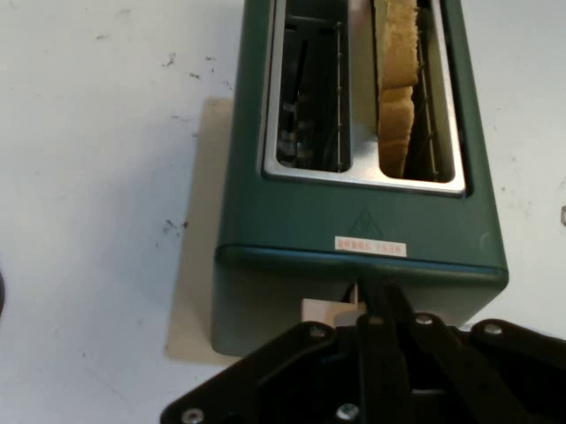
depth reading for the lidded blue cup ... can't see any lidded blue cup
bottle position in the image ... not in the image
